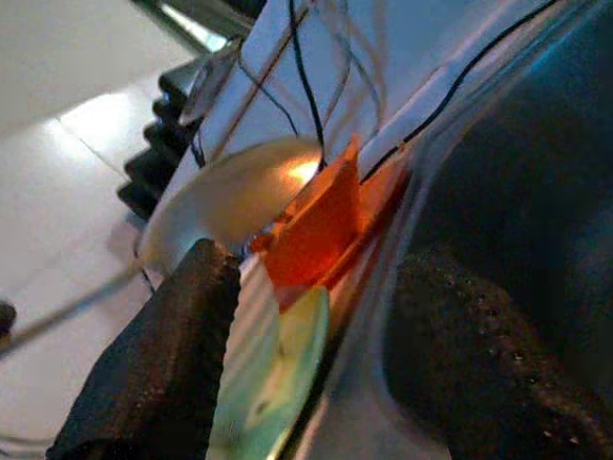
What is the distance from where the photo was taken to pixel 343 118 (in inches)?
21.61

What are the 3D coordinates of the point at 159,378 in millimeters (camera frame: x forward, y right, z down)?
(60, -21, 22)

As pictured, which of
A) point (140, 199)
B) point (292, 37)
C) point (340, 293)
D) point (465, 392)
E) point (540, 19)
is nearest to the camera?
point (465, 392)

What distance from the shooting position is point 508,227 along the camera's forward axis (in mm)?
361

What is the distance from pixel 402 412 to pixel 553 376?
0.112 meters

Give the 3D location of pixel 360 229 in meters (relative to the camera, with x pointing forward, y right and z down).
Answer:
(0.396, 0.050, -0.001)

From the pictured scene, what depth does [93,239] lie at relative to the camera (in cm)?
91.4

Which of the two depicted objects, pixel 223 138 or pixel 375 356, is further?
pixel 223 138

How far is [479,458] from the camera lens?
2.62 inches

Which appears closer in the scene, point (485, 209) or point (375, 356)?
point (375, 356)

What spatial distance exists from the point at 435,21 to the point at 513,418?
477 millimetres

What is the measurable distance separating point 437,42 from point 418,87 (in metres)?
0.053

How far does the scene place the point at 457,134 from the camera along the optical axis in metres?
0.388

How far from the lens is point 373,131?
549mm

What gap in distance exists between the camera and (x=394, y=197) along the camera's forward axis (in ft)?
1.215

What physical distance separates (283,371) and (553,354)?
234 millimetres

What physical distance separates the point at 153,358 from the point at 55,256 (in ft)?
3.084

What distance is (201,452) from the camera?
0.068 metres

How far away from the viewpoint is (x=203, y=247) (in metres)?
0.092

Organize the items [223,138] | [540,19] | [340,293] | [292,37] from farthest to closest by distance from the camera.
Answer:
[223,138] > [292,37] > [540,19] > [340,293]

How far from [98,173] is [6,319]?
0.923 m

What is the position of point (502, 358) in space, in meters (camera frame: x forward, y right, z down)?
(0.066, 0.031, 0.020)

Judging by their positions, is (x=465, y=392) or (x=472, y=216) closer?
(x=465, y=392)
